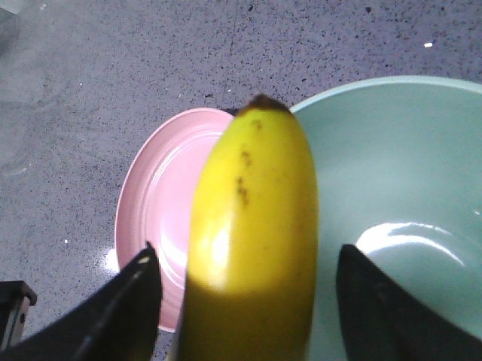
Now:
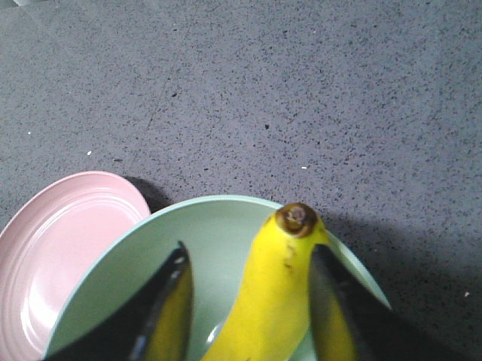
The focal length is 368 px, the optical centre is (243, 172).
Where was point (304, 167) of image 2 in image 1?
[428, 43]
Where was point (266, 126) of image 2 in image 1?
[368, 9]
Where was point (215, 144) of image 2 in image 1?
[309, 49]
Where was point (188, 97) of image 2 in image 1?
[266, 5]
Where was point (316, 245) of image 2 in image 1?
on the gripper
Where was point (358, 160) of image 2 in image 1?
out of view
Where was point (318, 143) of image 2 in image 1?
[442, 9]
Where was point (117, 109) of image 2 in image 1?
[196, 43]
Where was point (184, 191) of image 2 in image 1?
hidden
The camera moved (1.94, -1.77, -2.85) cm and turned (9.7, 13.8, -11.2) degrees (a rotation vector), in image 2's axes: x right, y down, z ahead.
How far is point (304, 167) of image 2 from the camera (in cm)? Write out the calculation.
Match in image 1: (428, 43)
Lens distortion: small
Corrected for the turn = (428, 43) rotated by (-9.7, -13.8, 11.2) degrees = (336, 143)
Shift in x = 336 - 304 = 32 px
Pixels from centre = 336 - 243 = 93 px
Depth = (focal length * move right - pixels from centre * move ahead) / shift = (368 * 1.94 - 93 * (-2.85)) / 32 = (713.92 - (-265.05)) / 32 = 978.97 / 32 = 30.6 cm
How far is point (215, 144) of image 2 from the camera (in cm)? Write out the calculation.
Match in image 1: (309, 49)
Lens distortion: small
Corrected for the turn = (309, 49) rotated by (-9.7, -13.8, 11.2) degrees = (235, 122)
Shift in y = 122 - 144 = -22 px
Pixels from centre = 122 - 172 = -50 px
Depth = (focal length * move down - pixels from centre * move ahead) / shift = (368 * (-1.77) - (-50) * (-2.85)) / (-22) = (-651.36 - 142.5) / (-22) = -793.86 / (-22) = 36.1 cm
